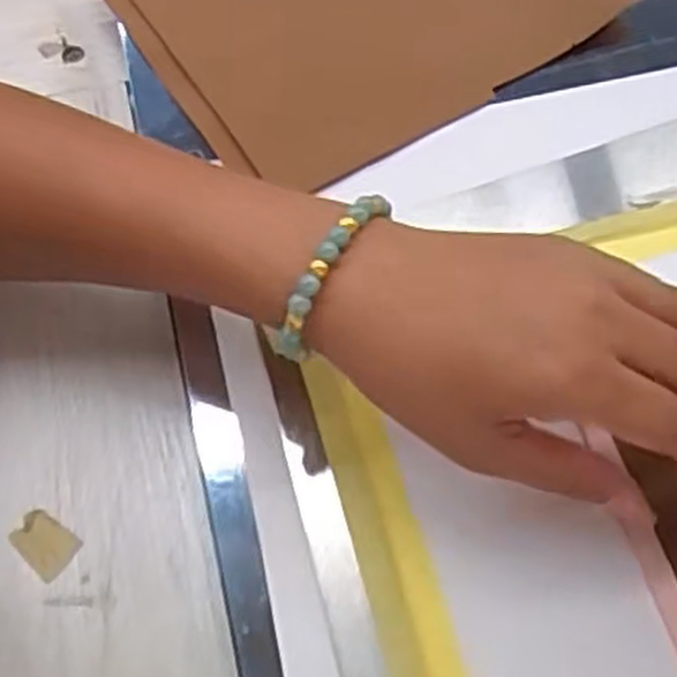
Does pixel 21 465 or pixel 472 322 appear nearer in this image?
pixel 472 322

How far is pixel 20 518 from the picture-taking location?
1.239ft

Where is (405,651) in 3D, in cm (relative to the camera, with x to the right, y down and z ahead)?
(2.3, 10.2, 33.5)

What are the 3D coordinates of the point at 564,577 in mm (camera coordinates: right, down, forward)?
(80, 80, 339)

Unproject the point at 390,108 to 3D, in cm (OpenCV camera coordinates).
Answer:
(2.5, -11.3, 43.6)

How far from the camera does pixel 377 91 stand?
439 mm

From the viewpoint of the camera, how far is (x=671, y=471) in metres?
0.348

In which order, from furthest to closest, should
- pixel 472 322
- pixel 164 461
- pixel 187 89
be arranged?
pixel 187 89
pixel 164 461
pixel 472 322

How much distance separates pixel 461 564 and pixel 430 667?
0.035 m

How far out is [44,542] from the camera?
37.4 cm

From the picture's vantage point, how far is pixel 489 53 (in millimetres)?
444

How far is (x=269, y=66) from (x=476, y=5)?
0.370ft

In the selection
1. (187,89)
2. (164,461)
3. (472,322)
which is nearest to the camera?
(472,322)

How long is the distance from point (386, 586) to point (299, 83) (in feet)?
0.763

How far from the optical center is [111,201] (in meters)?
0.329

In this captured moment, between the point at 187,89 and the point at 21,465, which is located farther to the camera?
the point at 187,89

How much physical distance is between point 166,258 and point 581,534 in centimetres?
17.8

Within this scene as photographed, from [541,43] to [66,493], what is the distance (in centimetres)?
30.1

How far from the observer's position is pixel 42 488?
0.382m

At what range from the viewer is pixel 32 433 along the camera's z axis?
39.3 centimetres

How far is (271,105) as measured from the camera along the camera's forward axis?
0.436 m

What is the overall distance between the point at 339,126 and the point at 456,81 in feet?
0.206
